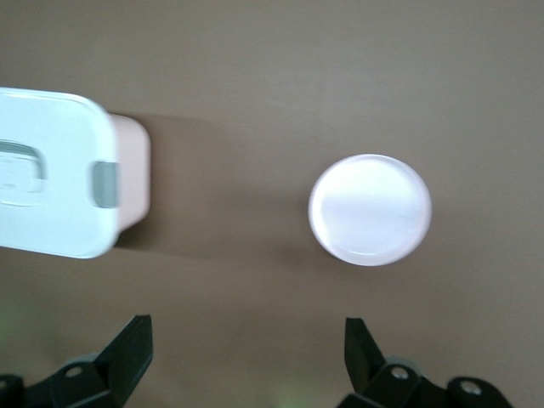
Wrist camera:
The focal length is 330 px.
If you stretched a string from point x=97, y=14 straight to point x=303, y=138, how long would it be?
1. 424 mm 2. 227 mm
1. 424 mm
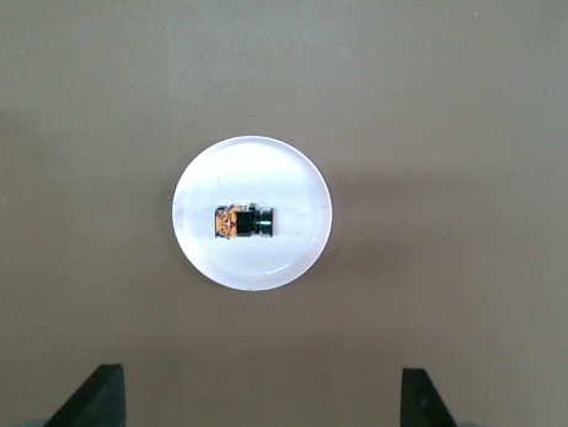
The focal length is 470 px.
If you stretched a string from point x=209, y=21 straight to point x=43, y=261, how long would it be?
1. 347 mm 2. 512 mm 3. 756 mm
1. 347 mm
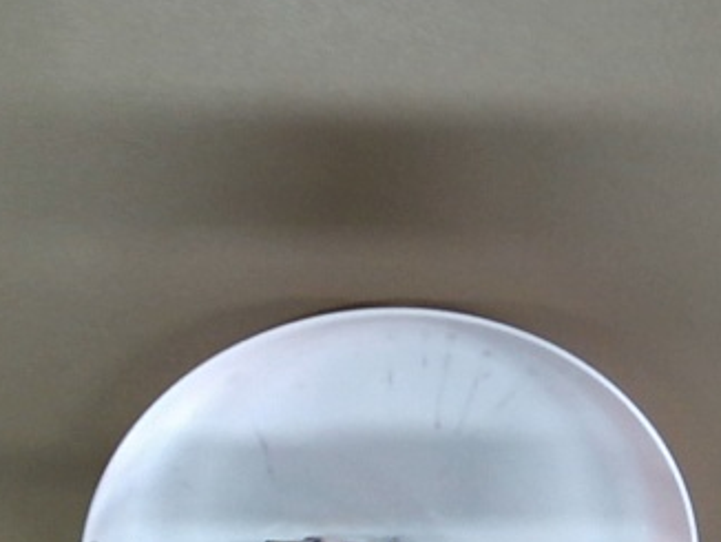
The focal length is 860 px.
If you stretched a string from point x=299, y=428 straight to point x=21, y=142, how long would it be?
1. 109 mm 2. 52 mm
1. 109 mm
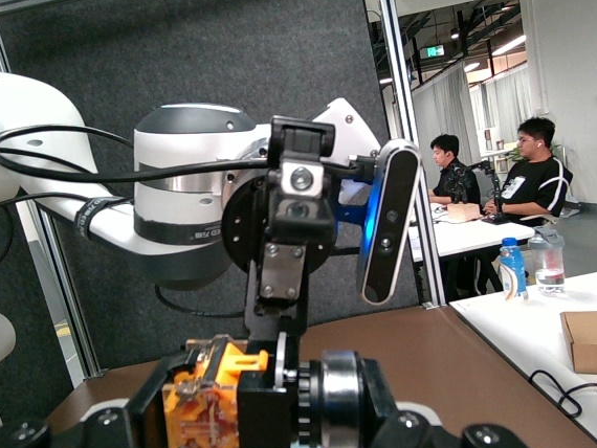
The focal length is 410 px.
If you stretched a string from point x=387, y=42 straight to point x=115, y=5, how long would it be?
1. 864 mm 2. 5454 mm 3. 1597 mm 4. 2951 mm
1. 864 mm
